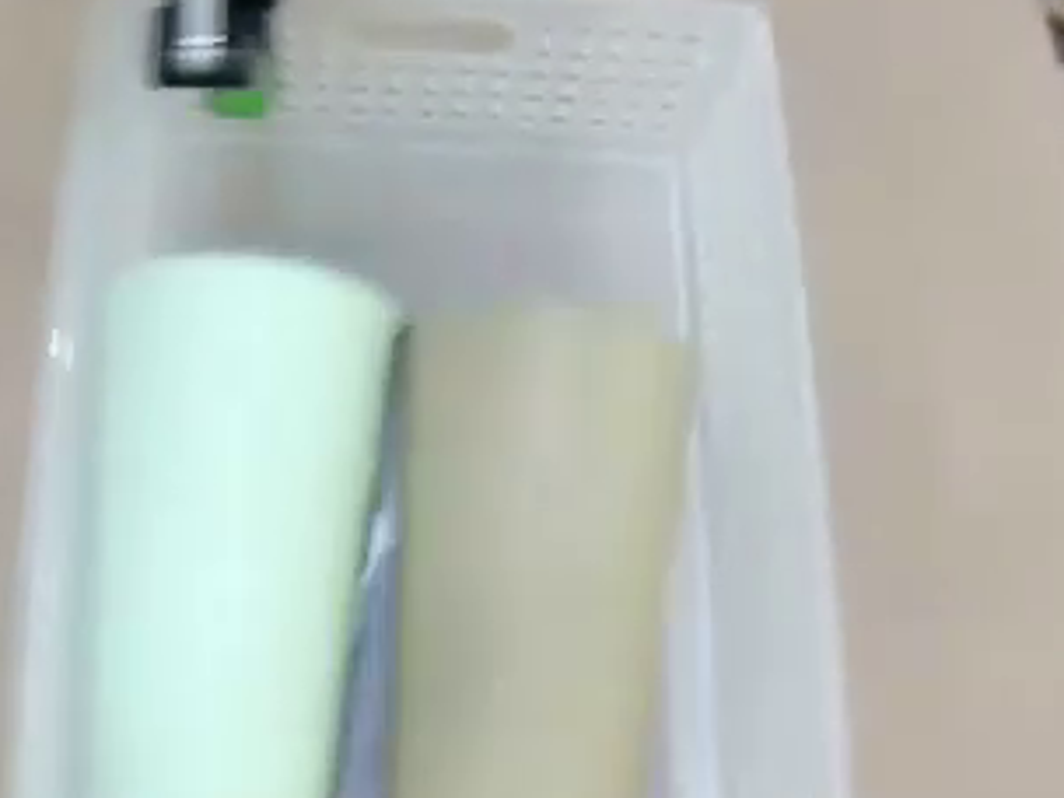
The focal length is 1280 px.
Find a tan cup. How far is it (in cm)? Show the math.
Location: (544, 411)
Opposite edges: (405, 600), (664, 609)
Apparent span = sqrt((664 - 405)**2 + (609 - 600)**2) = 259 px
Physical span ~ 6.7 cm
Distance = focal length * physical span / apparent span = 1280 * 6.7 / 259 = 33.1 cm
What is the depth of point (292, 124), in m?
0.451
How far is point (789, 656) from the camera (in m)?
0.343
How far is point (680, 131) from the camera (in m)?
0.434
